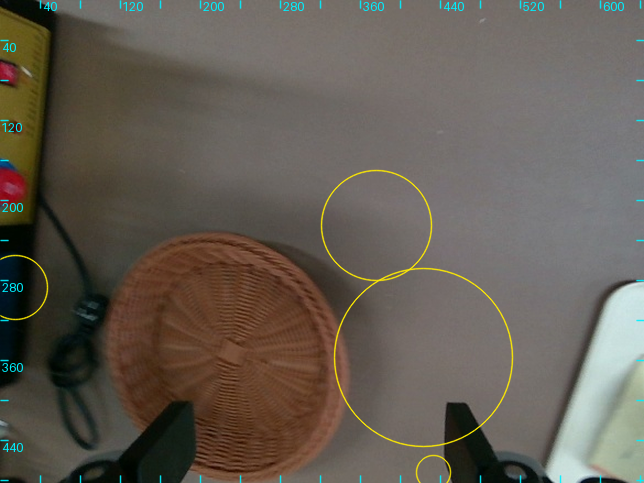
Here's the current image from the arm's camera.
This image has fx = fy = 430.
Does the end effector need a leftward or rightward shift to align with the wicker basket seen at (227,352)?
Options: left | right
left
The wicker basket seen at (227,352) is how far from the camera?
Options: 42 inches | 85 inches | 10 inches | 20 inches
20 inches
